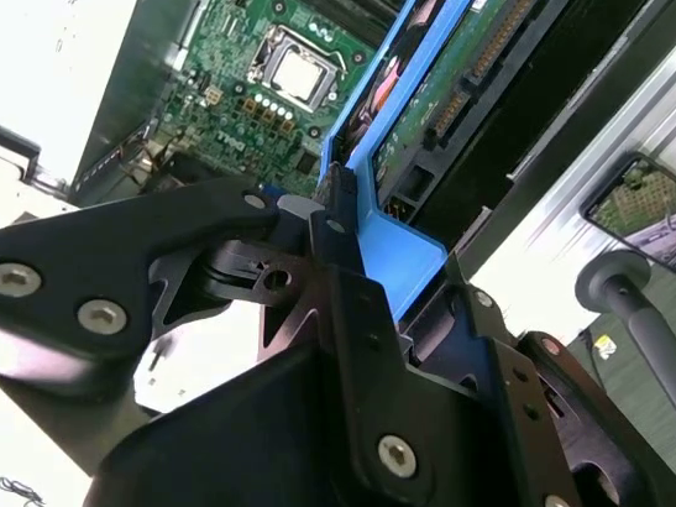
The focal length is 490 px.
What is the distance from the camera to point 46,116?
295 mm

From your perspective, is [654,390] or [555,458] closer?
[555,458]

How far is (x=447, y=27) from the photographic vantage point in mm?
142

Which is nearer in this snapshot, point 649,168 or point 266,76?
point 266,76

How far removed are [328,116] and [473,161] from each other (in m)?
0.326

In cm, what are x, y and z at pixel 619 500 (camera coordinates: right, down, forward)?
(5.2, 4.6, 8.9)

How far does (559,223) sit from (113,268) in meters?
0.504

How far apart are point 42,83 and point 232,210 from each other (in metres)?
0.253

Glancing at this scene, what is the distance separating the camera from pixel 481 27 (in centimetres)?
11.9

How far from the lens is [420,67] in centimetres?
14.7

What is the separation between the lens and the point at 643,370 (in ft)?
5.793

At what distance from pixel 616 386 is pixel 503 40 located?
2.070 metres

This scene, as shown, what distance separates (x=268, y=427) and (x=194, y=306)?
4.2 cm

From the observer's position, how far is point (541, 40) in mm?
110

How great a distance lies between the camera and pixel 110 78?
0.286 meters

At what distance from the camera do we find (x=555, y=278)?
1.766ft

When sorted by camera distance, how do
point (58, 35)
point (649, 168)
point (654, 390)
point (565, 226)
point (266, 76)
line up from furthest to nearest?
point (654, 390)
point (565, 226)
point (649, 168)
point (266, 76)
point (58, 35)

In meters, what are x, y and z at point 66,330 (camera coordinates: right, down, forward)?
(-0.035, 0.010, 0.064)

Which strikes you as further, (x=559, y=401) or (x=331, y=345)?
(x=559, y=401)

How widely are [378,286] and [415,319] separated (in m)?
0.040

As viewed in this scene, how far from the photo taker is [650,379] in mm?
1783

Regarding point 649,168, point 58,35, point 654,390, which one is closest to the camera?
point 58,35

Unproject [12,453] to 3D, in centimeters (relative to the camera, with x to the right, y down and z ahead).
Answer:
(-4.4, 2.7, 6.6)
